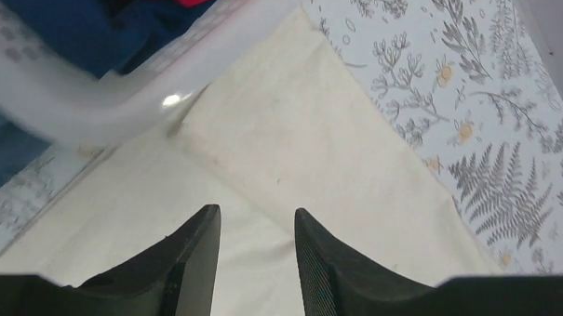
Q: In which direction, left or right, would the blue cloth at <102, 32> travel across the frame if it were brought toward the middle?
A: right
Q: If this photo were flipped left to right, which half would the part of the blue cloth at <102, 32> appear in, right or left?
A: right
